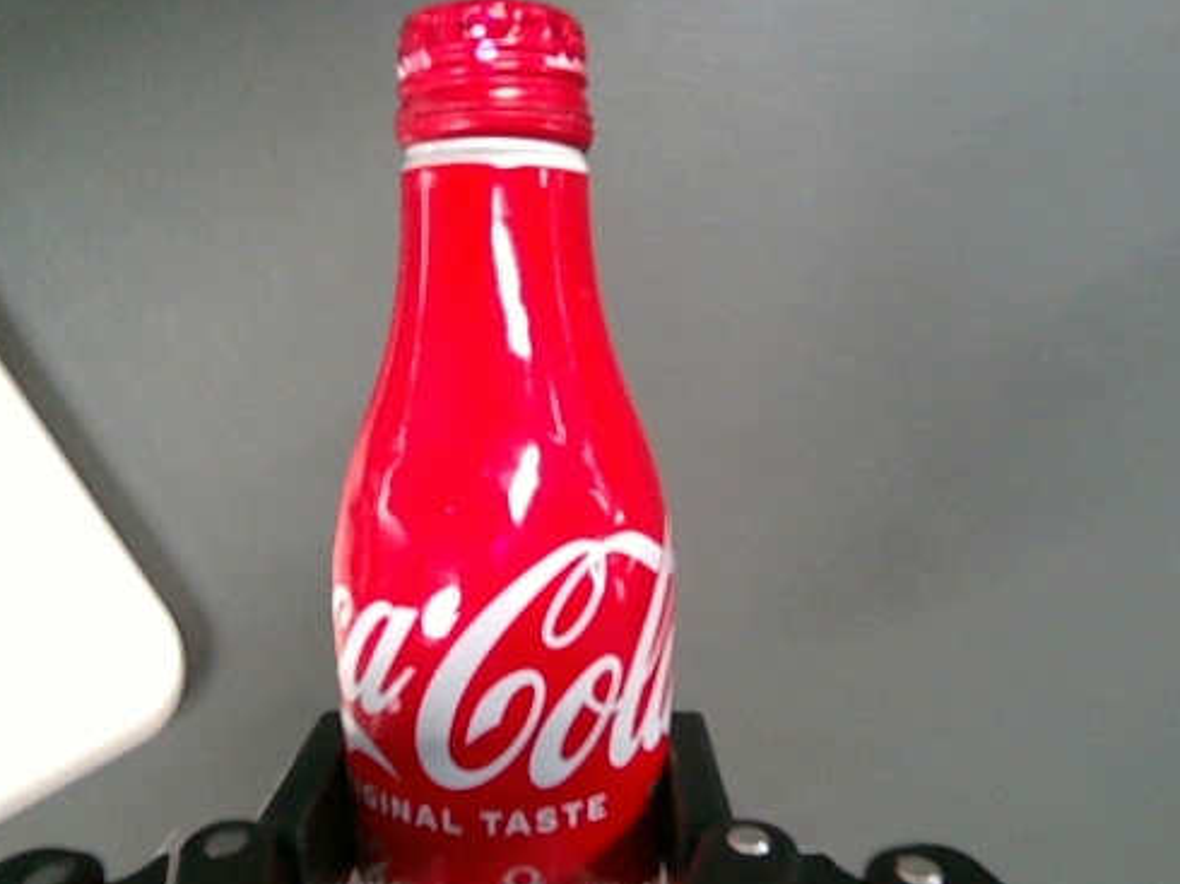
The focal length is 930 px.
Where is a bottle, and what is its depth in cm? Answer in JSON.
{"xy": [502, 547], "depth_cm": 11.5}
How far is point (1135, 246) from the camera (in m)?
0.374
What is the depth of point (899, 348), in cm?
37.4
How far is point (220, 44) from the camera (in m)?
0.343
